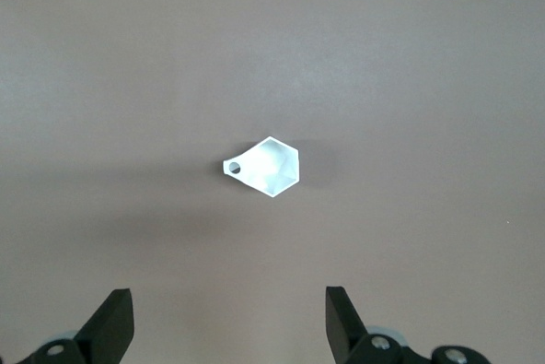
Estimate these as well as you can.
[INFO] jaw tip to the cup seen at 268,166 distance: 405mm
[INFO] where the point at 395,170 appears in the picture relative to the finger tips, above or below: above
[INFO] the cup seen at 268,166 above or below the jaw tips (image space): above
